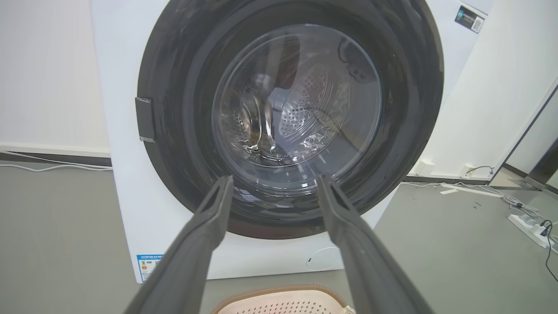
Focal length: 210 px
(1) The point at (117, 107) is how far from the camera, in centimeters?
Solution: Around 29.9 centimeters
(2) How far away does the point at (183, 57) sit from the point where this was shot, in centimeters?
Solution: Around 27.0 centimeters
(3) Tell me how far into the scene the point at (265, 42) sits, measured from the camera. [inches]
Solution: Around 11.7 inches
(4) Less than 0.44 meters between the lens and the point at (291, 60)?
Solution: Yes
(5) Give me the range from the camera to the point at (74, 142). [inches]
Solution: Around 37.8 inches
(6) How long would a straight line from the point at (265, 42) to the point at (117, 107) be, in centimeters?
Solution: Around 23.1 centimeters
